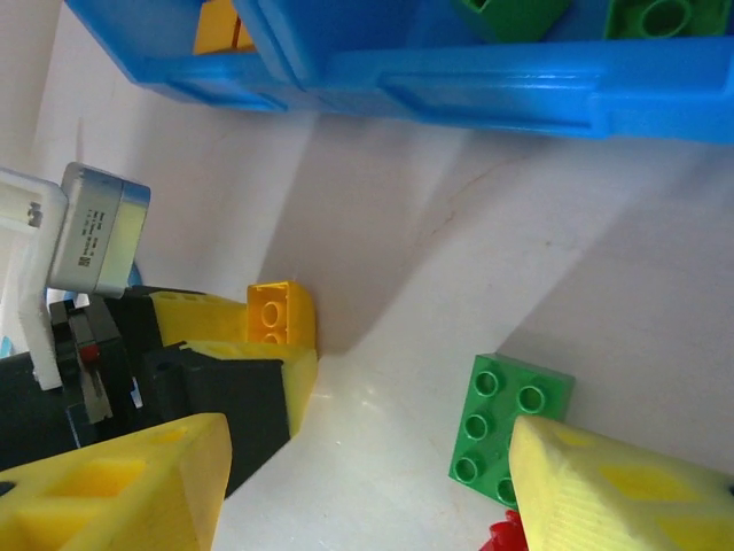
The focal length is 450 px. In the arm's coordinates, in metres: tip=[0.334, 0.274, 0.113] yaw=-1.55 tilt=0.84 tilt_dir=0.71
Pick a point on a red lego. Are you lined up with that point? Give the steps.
Red lego: at (506, 534)
Going straight down, the gripper lands at: (499, 398)
Error right in the image ≈ 0.003 m
Error up in the image ≈ -0.042 m
Image right, in the arm's axes = (cos(yaw), sin(yaw)) = (cos(-1.55), sin(-1.55)) = (0.021, -1.000)
Image up, in the arm's axes = (-sin(yaw), cos(yaw)) = (1.000, 0.021)
Move = error right × image right + error up × image up = 0.003 × (0.021, -1.000) + (-0.042) × (1.000, 0.021) = (-0.042, -0.004) m
Target = tip + move = (0.334, 0.274) + (-0.042, -0.004) = (0.292, 0.270) m
Distance to move = √((-0.042)² + (-0.004)²) = 0.042 m
Lined up (within 0.02 m)? 0.042 ≥ 0.02, so no
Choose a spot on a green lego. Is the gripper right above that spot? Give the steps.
Green lego: at (508, 387)
Going straight down, the gripper lands at: (499, 398)
Error right in the image ≈ 0.003 m
Error up in the image ≈ 0.004 m
Image right, in the arm's axes = (cos(yaw), sin(yaw)) = (cos(-1.55), sin(-1.55)) = (0.021, -1.000)
Image up, in the arm's axes = (-sin(yaw), cos(yaw)) = (1.000, 0.021)
Move = error right × image right + error up × image up = 0.003 × (0.021, -1.000) + 0.004 × (1.000, 0.021) = (0.004, -0.003) m
Target = tip + move = (0.334, 0.274) + (0.004, -0.003) = (0.338, 0.271) m
Distance to move = √(0.004² + (-0.003)²) = 0.005 m
Lined up (within 0.02 m)? 0.005 < 0.02, so yes
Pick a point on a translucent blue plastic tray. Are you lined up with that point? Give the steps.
Translucent blue plastic tray: at (375, 57)
Going straight down, the gripper lands at: (499, 398)
Error right in the image ≈ -0.028 m
Error up in the image ≈ 0.120 m
Image right, in the arm's axes = (cos(yaw), sin(yaw)) = (cos(-1.55), sin(-1.55)) = (0.021, -1.000)
Image up, in the arm's axes = (-sin(yaw), cos(yaw)) = (1.000, 0.021)
Move = error right × image right + error up × image up = -0.028 × (0.021, -1.000) + 0.120 × (1.000, 0.021) = (0.119, 0.031) m
Target = tip + move = (0.334, 0.274) + (0.119, 0.031) = (0.453, 0.305) m
Distance to move = √(0.119² + 0.031²) = 0.123 m
Lined up (within 0.02 m)? 0.123 ≥ 0.02, so no
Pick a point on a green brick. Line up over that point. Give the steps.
Green brick: at (627, 16)
Going straight down, the gripper lands at: (499, 398)
Error right in the image ≈ 0.049 m
Error up in the image ≈ 0.122 m
Image right, in the arm's axes = (cos(yaw), sin(yaw)) = (cos(-1.55), sin(-1.55)) = (0.021, -1.000)
Image up, in the arm's axes = (-sin(yaw), cos(yaw)) = (1.000, 0.021)
Move = error right × image right + error up × image up = 0.049 × (0.021, -1.000) + 0.122 × (1.000, 0.021) = (0.123, -0.046) m
Target = tip + move = (0.334, 0.274) + (0.123, -0.046) = (0.457, 0.228) m
Distance to move = √(0.123² + (-0.046)²) = 0.131 m
Lined up before moving (within 0.02 m)? 0.131 ≥ 0.02, so no
